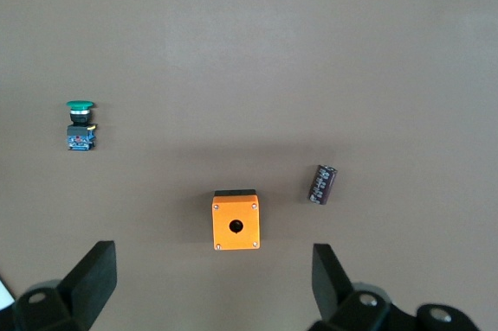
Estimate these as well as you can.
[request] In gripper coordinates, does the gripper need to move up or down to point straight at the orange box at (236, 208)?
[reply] down
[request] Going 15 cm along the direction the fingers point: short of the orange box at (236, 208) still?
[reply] yes
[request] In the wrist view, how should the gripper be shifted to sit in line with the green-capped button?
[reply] left by 24.0 cm / up by 5.7 cm
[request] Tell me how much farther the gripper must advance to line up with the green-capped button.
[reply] 36.9 cm
